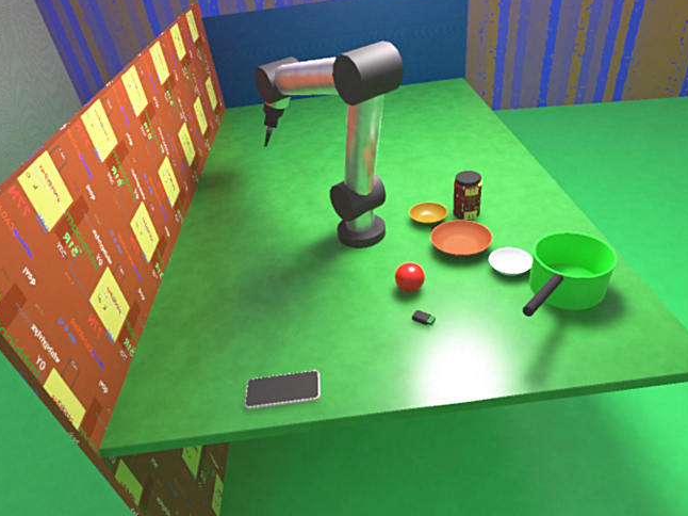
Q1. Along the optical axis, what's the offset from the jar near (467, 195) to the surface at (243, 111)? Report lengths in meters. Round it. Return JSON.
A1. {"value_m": 1.0}

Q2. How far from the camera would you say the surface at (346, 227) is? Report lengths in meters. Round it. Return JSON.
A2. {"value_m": 1.4}

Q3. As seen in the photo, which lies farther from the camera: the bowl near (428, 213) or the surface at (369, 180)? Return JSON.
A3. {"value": "bowl near (428, 213)"}

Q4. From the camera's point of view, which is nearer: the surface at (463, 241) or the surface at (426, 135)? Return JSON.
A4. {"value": "surface at (463, 241)"}

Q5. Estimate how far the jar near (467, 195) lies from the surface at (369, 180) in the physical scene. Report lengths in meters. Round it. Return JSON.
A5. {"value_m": 0.3}

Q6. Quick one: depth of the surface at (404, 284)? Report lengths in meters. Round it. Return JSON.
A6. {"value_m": 1.1}

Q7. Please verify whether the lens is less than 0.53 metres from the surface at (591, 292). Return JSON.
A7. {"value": false}

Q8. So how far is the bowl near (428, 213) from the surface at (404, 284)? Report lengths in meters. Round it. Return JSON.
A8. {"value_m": 0.4}

